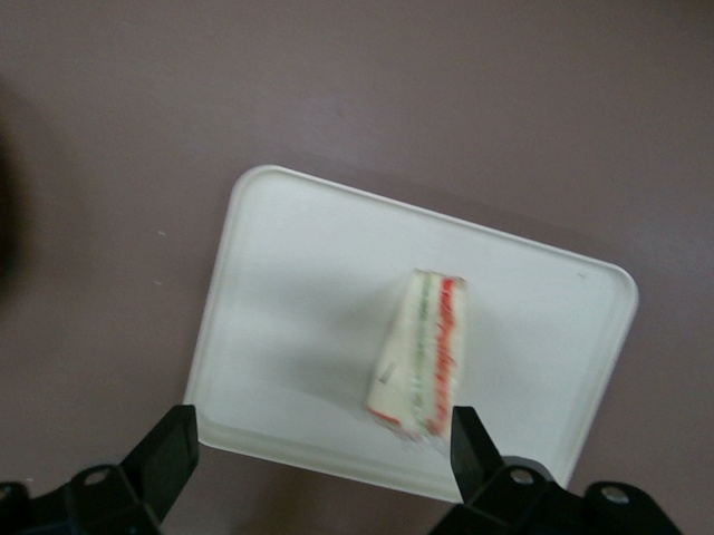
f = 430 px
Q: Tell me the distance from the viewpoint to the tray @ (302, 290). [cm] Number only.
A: 38.9
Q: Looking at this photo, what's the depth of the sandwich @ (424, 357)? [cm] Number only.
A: 33.3
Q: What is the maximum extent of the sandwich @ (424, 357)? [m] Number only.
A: 0.143
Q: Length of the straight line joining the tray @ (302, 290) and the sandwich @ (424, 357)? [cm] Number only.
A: 12.6
